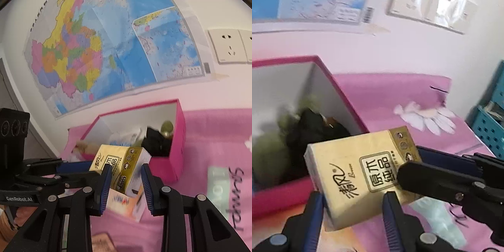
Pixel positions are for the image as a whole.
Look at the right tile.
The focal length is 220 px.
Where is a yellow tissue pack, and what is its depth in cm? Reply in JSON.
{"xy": [361, 174], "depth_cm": 12.7}
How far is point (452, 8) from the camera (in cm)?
35.7
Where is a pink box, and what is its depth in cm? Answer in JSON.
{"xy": [254, 204], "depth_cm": 15.4}
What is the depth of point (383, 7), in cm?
30.6
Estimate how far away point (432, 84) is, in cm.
49.0
